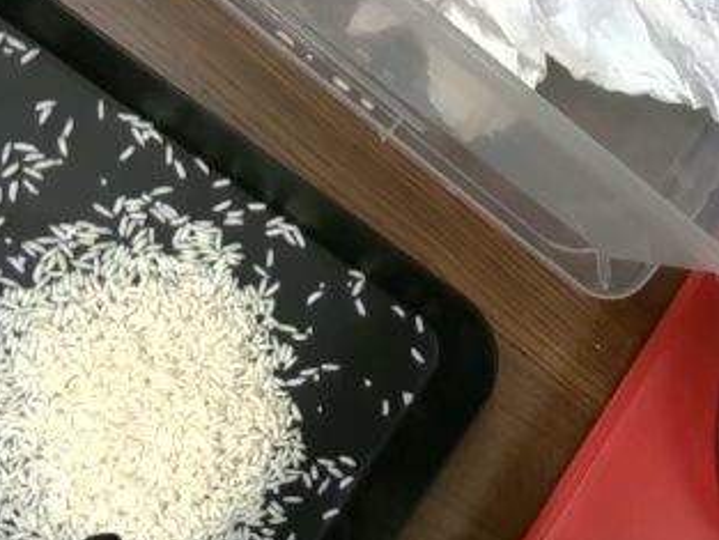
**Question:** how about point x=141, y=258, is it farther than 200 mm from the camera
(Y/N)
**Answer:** Y

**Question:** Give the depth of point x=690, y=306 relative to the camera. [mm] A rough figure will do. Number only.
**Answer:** 302

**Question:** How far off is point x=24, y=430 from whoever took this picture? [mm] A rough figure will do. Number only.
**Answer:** 265

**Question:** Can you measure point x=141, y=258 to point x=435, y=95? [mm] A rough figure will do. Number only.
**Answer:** 115

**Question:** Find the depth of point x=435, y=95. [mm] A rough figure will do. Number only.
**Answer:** 268

